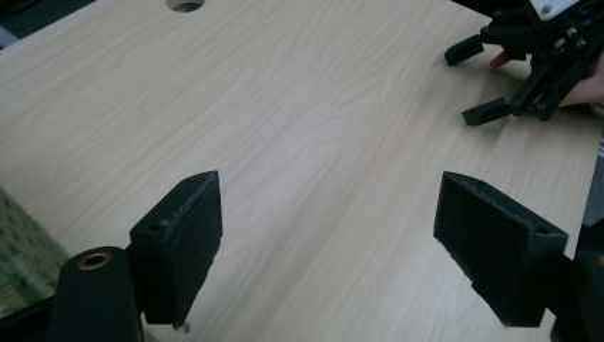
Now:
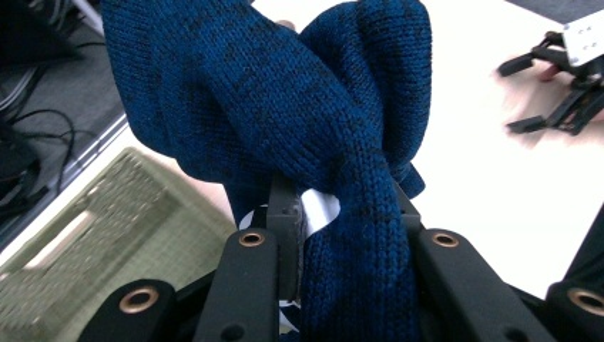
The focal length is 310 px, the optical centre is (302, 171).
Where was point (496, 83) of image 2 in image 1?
[443, 73]
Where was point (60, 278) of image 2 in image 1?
out of view
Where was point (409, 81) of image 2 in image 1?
out of view
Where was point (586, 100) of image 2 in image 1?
[554, 76]
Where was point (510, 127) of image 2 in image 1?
[466, 116]
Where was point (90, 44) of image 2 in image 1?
out of view
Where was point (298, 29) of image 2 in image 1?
[207, 2]
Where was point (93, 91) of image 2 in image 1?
out of view
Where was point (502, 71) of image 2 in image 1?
[448, 58]
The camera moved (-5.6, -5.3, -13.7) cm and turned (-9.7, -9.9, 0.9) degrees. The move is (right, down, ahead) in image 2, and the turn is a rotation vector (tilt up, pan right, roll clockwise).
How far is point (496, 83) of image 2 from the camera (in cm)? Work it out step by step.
In image 1: (443, 73)
Lens distortion: small
Without the rotation = (443, 73) rotated by (9.7, 9.9, -0.9) degrees = (527, -7)
Shift in y = -7 − 83 = -90 px
Pixels from centre = -7 − 171 = -178 px
Depth = (focal length × move down − pixels from centre × move ahead) ÷ shift = (310 × (-5.3) − (-178) × (-13.7)) ÷ (-90) = (-1643 − 2438.6) ÷ (-90) = -4081.6 ÷ (-90) = 45.4 cm
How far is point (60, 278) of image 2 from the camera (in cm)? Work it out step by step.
In image 1: out of view, so can't triangulate
Depth by eye ≈ 37.9 cm
